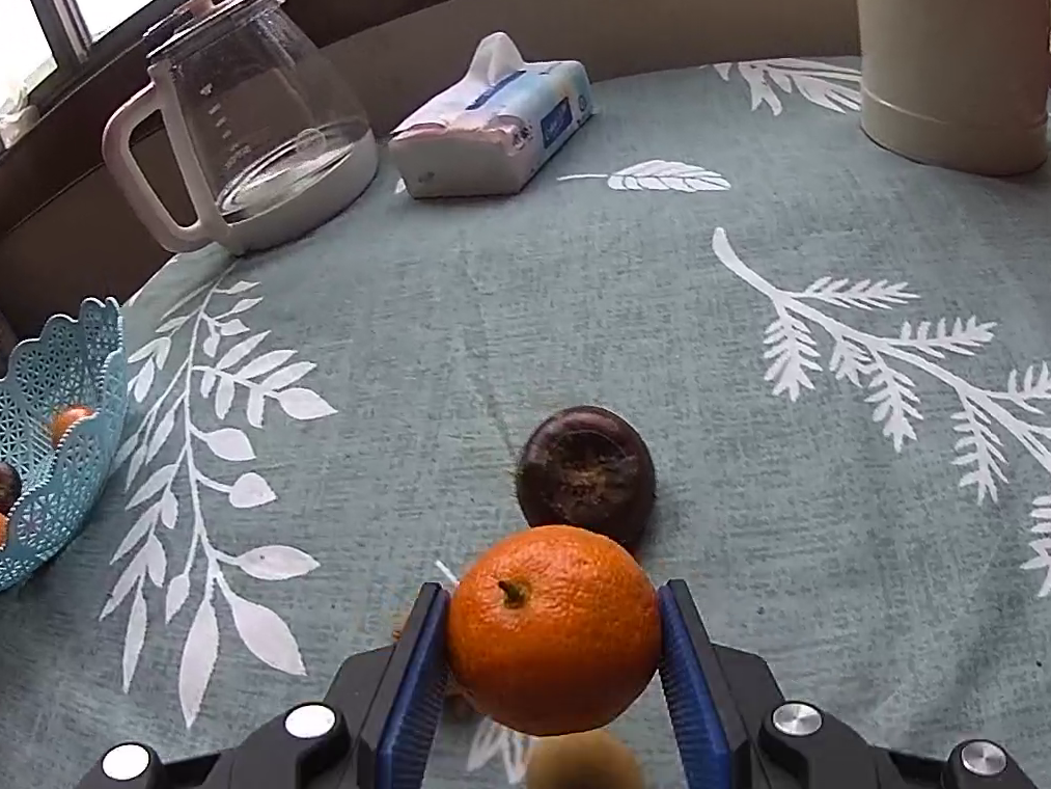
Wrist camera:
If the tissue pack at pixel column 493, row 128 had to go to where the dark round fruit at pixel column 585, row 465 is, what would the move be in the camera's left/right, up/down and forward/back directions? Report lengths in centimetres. right: 4.5 / down: 19.1 / back: 16.5
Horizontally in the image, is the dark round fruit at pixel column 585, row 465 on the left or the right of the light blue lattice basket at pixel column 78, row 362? right
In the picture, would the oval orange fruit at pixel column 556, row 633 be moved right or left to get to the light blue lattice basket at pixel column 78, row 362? left
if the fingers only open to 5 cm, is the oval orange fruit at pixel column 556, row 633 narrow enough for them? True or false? True.
